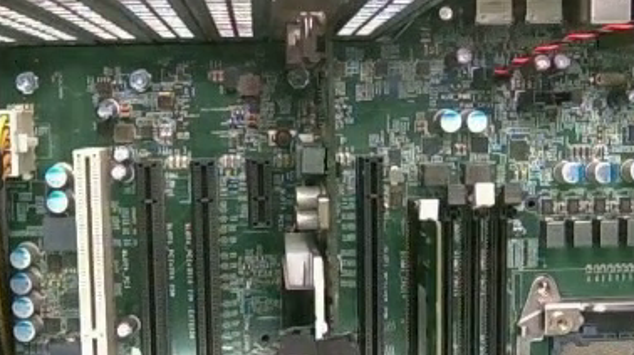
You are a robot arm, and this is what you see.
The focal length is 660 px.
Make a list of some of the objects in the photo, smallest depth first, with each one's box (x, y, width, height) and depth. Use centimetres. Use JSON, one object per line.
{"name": "cylindrical capacitor", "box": [44, 162, 28, 27], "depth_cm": 23.7}
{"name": "cylindrical capacitor", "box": [45, 191, 29, 25], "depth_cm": 23.8}
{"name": "cylindrical capacitor", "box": [8, 241, 32, 30], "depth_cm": 23.9}
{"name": "cylindrical capacitor", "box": [8, 268, 34, 28], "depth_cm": 23.9}
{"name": "cylindrical capacitor", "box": [12, 291, 30, 29], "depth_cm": 24.0}
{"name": "cylindrical capacitor", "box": [434, 109, 29, 25], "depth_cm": 24.0}
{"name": "cylindrical capacitor", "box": [13, 316, 31, 27], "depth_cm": 24.0}
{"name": "cylindrical capacitor", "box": [463, 109, 25, 25], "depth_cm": 24.2}
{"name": "cylindrical capacitor", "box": [585, 159, 29, 27], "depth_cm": 24.3}
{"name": "cylindrical capacitor", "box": [553, 161, 31, 25], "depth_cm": 24.3}

